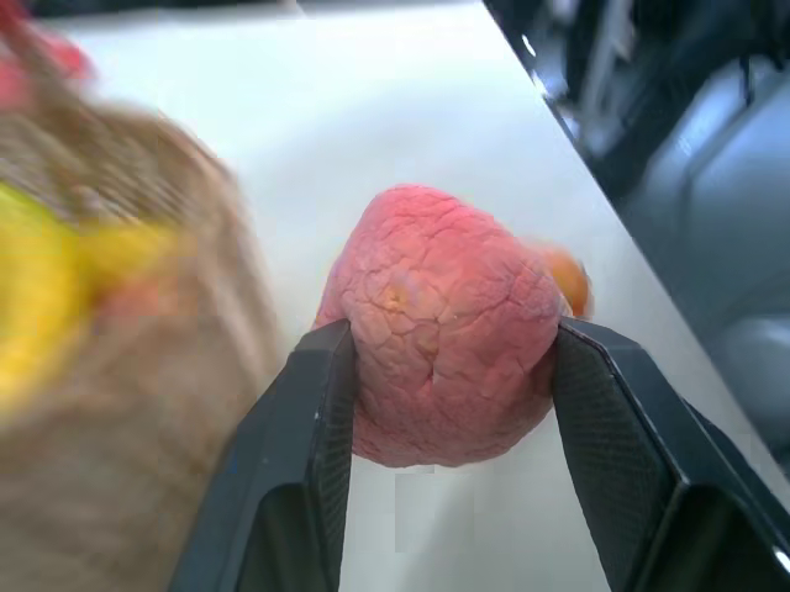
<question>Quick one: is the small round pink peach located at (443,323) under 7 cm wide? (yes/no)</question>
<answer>yes</answer>
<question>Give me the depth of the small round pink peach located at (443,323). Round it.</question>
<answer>8 cm</answer>
